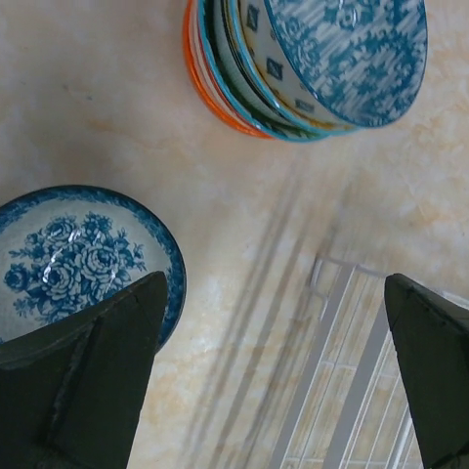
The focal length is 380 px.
[INFO] the single bowl at <63, 259> L-R distance from jaws: 13.9 cm left
[INFO] remaining stroke from fingertips to the single bowl at <63, 259>: 6.5 cm
